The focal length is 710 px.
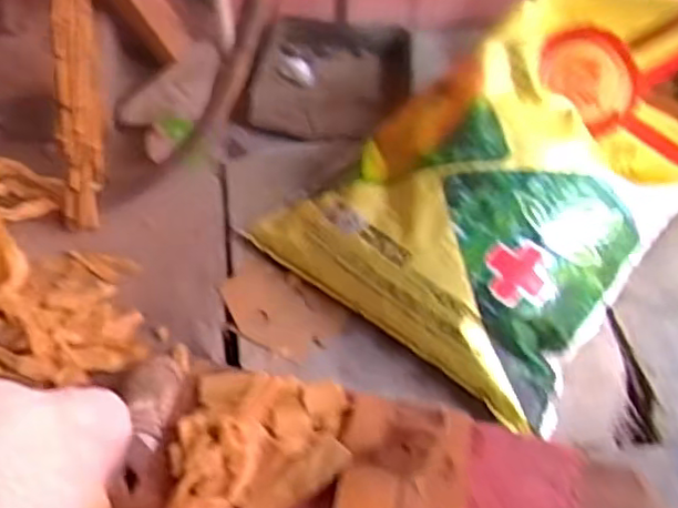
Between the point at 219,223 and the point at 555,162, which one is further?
the point at 219,223

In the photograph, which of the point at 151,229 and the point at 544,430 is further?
the point at 151,229

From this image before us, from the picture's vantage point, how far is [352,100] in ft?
4.009

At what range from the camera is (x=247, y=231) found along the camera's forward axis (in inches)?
41.29

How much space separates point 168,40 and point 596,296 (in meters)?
0.804

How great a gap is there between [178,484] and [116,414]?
7.8cm

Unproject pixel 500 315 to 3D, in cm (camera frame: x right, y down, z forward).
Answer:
(19.1, 7.3, 85.1)

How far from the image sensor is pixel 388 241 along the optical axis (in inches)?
35.74

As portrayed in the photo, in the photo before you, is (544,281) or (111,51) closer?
(544,281)

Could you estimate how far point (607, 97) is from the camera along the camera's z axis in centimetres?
96.9

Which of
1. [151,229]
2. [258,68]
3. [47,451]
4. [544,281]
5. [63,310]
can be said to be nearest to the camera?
[47,451]

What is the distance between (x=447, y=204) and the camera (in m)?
0.877

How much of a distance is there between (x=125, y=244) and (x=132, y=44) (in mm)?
364

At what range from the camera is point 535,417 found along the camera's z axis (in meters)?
0.877

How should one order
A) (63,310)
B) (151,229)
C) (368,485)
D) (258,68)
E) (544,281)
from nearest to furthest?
(368,485)
(544,281)
(63,310)
(151,229)
(258,68)

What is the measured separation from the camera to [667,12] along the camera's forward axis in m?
0.905

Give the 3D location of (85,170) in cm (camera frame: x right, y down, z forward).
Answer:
(-35.9, -11.9, 99.4)

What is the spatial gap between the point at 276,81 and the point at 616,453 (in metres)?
0.747

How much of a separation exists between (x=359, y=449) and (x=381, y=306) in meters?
0.381

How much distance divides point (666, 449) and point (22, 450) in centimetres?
79.3

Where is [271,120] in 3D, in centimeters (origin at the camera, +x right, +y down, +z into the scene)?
(-11.2, -22.3, 118.9)

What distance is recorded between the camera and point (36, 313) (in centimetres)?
92.5

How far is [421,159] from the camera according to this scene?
910 mm
